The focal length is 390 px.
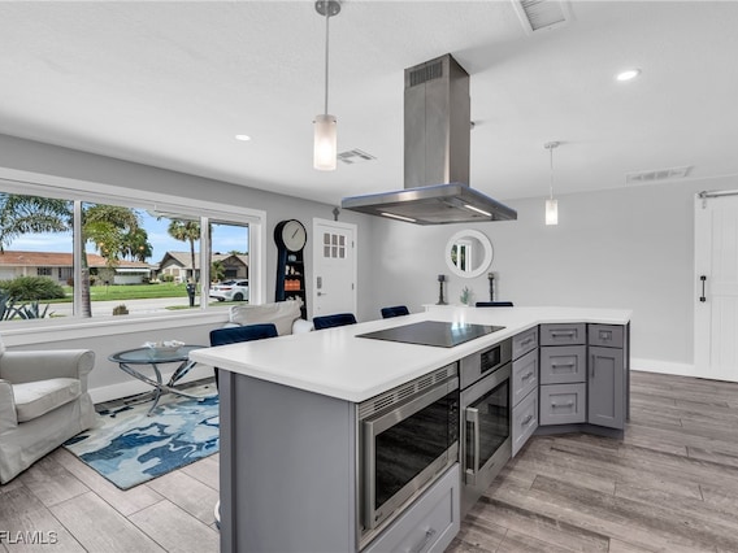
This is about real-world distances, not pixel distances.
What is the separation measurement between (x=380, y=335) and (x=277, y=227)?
3430mm

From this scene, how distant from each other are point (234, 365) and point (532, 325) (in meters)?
1.97

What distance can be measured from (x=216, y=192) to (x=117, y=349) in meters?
1.94

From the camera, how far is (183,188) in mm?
4328

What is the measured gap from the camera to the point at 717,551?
66.2 inches

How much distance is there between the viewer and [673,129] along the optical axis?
2.87 meters

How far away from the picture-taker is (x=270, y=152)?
353cm

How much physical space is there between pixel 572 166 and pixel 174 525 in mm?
4295

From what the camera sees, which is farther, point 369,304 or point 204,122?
point 369,304

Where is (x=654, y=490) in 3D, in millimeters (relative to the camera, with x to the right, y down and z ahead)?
(1610, 1205, 2156)

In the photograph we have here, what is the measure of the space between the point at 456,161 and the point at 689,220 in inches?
156

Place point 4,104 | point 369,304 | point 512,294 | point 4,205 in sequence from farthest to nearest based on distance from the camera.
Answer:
point 369,304, point 512,294, point 4,205, point 4,104

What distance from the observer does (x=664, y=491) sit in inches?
84.3

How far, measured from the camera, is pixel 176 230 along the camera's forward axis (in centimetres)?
443

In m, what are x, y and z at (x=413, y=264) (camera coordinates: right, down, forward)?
(0.75, -0.20, 6.46)

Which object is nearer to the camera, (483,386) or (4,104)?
(483,386)

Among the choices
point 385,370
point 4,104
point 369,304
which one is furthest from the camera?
point 369,304

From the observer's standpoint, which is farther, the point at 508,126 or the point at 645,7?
the point at 508,126

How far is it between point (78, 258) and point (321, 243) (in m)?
2.95

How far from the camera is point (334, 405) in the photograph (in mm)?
1273

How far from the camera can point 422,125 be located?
7.14 ft

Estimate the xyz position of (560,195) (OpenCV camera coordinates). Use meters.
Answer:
(2.61, -1.10, 5.24)

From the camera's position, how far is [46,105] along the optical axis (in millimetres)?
2638
